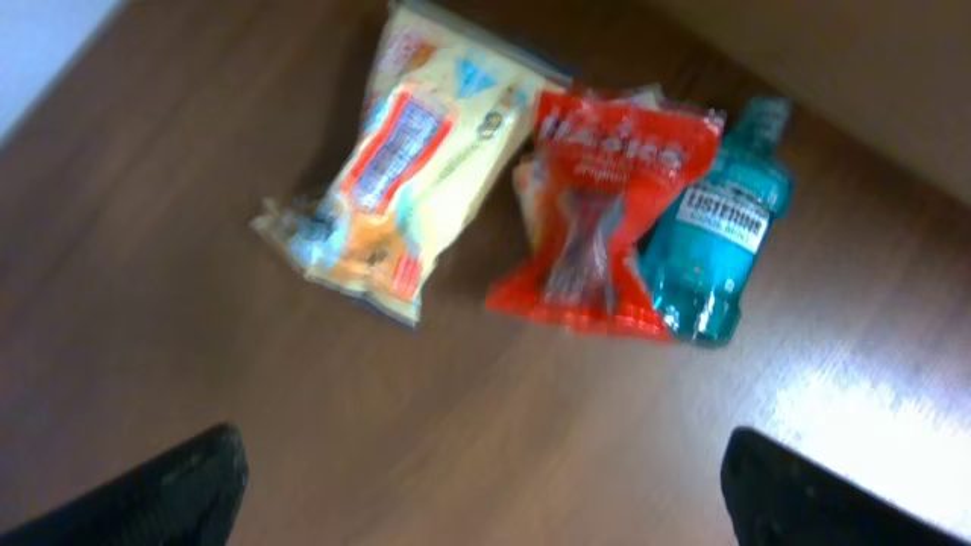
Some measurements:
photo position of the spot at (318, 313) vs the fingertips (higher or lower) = higher
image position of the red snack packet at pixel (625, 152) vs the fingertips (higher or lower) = higher
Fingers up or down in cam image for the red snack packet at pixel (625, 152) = up
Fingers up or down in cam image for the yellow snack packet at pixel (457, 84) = up
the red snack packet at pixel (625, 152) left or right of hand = right
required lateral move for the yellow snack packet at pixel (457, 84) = left
